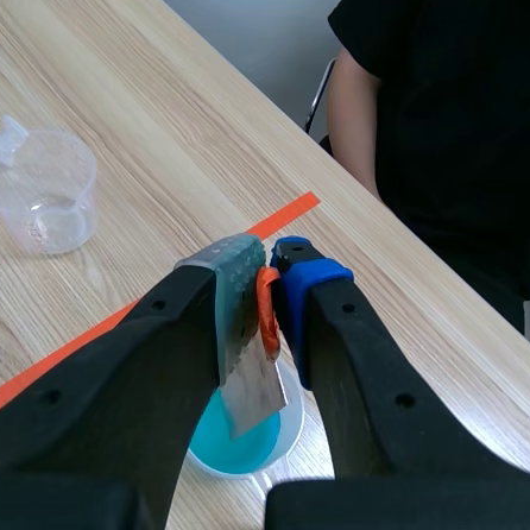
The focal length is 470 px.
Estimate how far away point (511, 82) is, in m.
0.612
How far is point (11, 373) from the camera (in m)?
0.383
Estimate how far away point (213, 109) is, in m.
0.594
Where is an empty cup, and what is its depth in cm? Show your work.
Position in the image: (37, 188)
Edge pixels: (33, 131), (33, 253)
Span in the image = 253 - 131 = 122 px
True span ~ 11.2 cm
Distance = focal length * true span / span in the image = 470 * 11.2 / 122 = 43.1 cm
